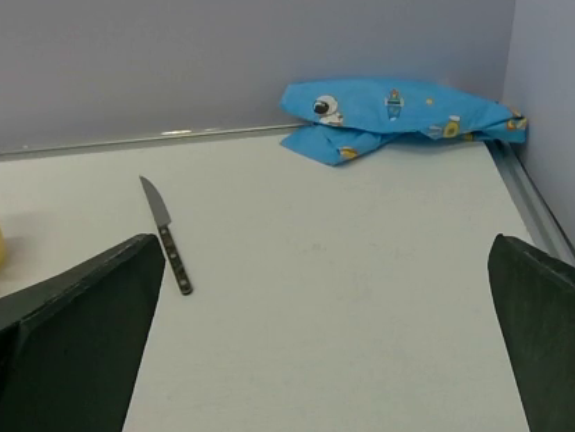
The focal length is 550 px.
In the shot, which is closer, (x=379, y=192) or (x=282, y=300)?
(x=282, y=300)

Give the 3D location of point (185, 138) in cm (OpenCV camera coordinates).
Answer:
(-15.4, -11.9, 83.6)

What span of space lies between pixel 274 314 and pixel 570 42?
0.442 m

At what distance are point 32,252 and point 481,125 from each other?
0.593m

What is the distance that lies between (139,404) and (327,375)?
170 millimetres

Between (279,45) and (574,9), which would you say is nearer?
(574,9)

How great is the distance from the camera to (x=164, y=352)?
0.552m

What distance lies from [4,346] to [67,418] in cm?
2.6

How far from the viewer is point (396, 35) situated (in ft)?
2.438

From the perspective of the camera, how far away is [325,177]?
72.4 cm

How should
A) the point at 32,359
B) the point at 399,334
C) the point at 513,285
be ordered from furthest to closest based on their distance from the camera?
1. the point at 399,334
2. the point at 513,285
3. the point at 32,359

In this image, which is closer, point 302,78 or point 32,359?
point 32,359

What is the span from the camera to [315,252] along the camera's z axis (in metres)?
0.624

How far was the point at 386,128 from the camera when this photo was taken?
74.0cm

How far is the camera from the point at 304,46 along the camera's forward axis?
2.480 feet

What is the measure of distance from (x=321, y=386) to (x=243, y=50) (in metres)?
0.473

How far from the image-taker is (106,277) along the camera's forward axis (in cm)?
11.7

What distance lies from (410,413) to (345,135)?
0.403 m

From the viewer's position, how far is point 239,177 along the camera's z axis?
0.745 m

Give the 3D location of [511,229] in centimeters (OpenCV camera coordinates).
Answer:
(25.7, 1.6, 61.3)

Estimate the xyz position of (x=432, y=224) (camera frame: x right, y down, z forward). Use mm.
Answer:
(170, 9, 634)

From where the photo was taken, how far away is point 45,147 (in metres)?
0.868

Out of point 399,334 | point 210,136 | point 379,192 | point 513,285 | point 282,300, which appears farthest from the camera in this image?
point 210,136
